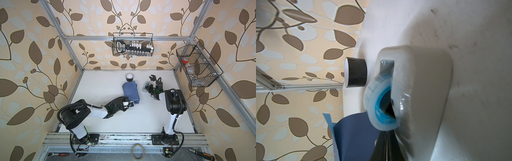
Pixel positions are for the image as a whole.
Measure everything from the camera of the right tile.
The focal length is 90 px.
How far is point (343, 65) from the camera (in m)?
0.559
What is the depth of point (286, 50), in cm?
37.3
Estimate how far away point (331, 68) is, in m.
0.561
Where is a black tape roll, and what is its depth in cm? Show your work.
Position in the image: (356, 72)
Edge pixels: (355, 86), (356, 58)
Size in pixels = sqrt((356 - 355)**2 + (86 - 58)**2) = 28 px
Actual size ~ 7.7 cm
Depth = focal length * actual size / size in pixels = 90 * 7.7 / 28 = 24.8 cm
